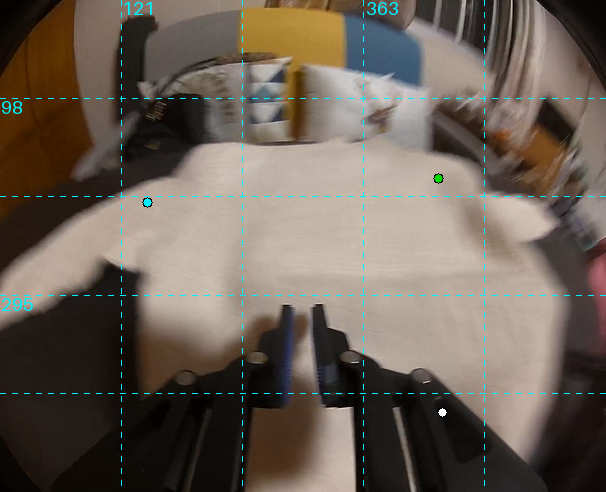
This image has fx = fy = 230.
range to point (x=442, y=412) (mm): 52
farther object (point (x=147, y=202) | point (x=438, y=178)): point (x=438, y=178)
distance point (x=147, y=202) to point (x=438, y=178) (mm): 400
